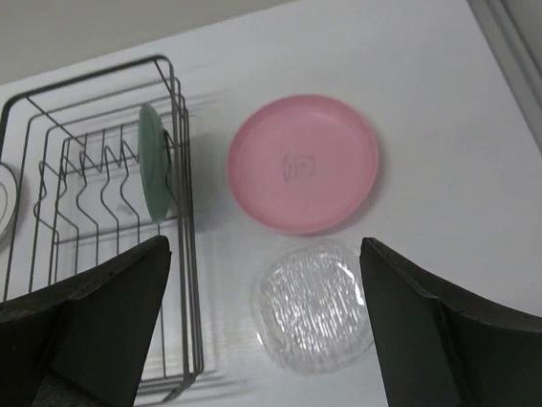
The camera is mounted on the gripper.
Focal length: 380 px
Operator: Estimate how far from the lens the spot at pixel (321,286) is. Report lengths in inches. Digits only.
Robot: 17.6
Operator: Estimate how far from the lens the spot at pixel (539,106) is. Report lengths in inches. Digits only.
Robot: 18.8
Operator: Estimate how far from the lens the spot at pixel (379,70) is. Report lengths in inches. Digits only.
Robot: 21.0
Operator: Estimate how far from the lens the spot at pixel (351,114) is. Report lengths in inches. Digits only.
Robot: 19.5
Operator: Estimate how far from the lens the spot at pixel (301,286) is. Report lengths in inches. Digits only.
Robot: 17.8
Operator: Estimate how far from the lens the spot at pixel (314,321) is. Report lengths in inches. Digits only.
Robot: 17.2
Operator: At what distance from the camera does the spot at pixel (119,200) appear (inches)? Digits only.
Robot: 21.6
